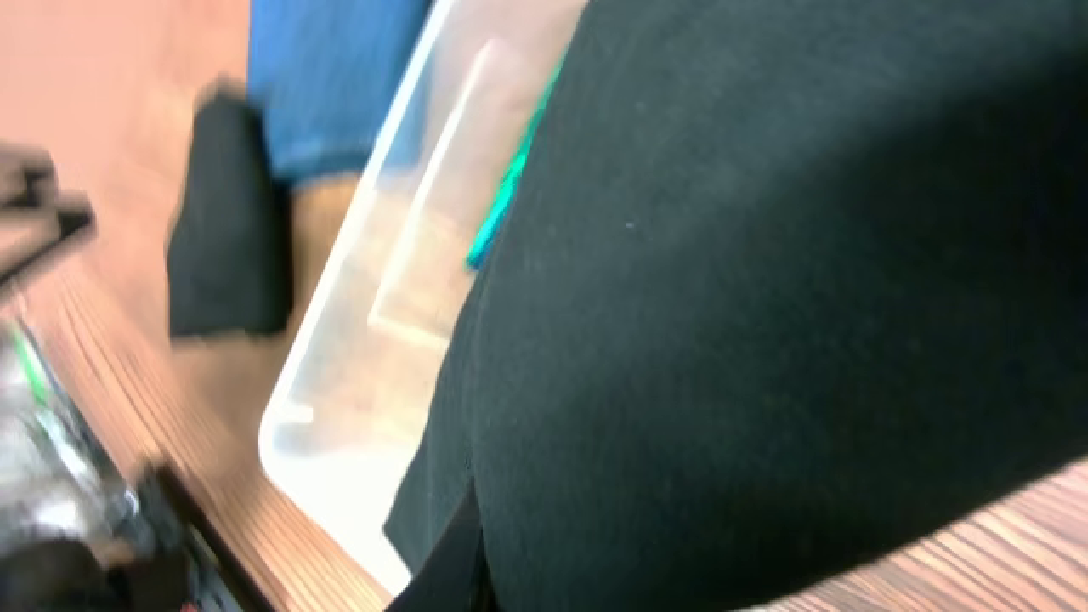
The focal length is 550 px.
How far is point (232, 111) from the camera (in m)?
0.52
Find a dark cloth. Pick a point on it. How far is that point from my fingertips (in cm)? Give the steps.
Where the fingertips would meet: pixel (537, 506), depth ≈ 9.5 cm
Dark cloth: pixel (228, 254), depth ≈ 51.8 cm
Forward = object depth − fingertip depth = 51.8 − 9.5 = 42.3 cm
Right of the fingertips ≈ -29.3 cm
Down from the fingertips ≈ -8.2 cm
Straight-line distance = √(forward² + right² + down²) = √(42.3² + (-29.3)² + (-8.2)²) = 52.1 cm
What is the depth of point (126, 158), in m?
0.77
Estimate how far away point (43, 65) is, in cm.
93.3
